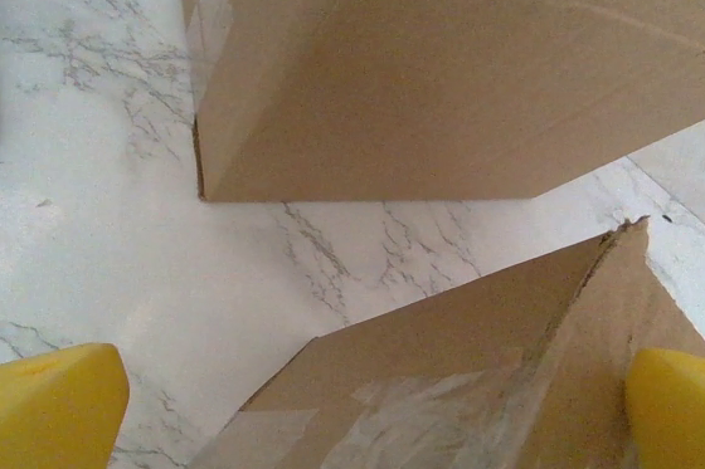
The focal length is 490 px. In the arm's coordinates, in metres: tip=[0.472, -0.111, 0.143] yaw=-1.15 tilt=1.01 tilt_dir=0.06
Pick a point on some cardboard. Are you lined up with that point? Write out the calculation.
Cardboard: at (468, 404)
Going straight down, the gripper lands at: (211, 400)
Gap right in the picture ≈ 0.010 m
Gap up in the picture ≈ -0.005 m
Picture right, in the arm's axes = (cos(yaw), sin(yaw)) = (cos(-1.15), sin(-1.15)) = (0.408, -0.913)
Picture up, in the arm's axes = (-sin(yaw), cos(yaw)) = (0.913, 0.408)
Move = gap right × picture right + gap up × picture up = 0.010 × (0.408, -0.913) + (-0.005) × (0.913, 0.408) = (0.000, -0.011) m
Target = tip + move = (0.472, -0.111) + (0.000, -0.011) = (0.472, -0.122) m
Length of the move = √(0.000² + (-0.011)²) = 0.011 m
Lined up (within 0.02 m)? 0.011 < 0.02, so yes
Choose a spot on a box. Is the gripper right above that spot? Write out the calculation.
Box: at (383, 59)
Going straight down, the gripper lands at: (211, 400)
Gap right in the picture ≈ 0.008 m
Gap up in the picture ≈ 0.089 m
Picture right, in the arm's axes = (cos(yaw), sin(yaw)) = (cos(-1.15), sin(-1.15)) = (0.408, -0.913)
Picture up, in the arm's axes = (-sin(yaw), cos(yaw)) = (0.913, 0.408)
Move = gap right × picture right + gap up × picture up = 0.008 × (0.408, -0.913) + 0.089 × (0.913, 0.408) = (0.085, 0.029) m
Target = tip + move = (0.472, -0.111) + (0.085, 0.029) = (0.557, -0.082) m
Length of the move = √(0.085² + 0.029²) = 0.090 m
Lined up (within 0.02 m)? 0.090 ≥ 0.02, so no
